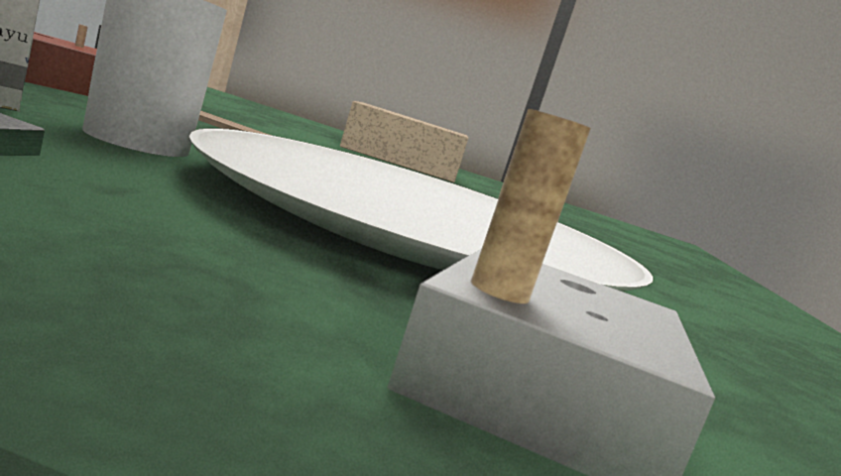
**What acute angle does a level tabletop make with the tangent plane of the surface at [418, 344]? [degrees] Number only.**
90

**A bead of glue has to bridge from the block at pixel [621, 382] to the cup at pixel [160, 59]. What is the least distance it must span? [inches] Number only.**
7

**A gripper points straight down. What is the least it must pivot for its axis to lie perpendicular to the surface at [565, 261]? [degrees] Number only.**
17

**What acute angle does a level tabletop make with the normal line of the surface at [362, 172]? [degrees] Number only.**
68

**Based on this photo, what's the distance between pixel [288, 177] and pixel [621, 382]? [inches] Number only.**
10

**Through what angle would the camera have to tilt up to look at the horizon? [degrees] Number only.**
11

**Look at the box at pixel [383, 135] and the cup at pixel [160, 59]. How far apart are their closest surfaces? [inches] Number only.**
11

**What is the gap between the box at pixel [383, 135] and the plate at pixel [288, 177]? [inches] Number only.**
8

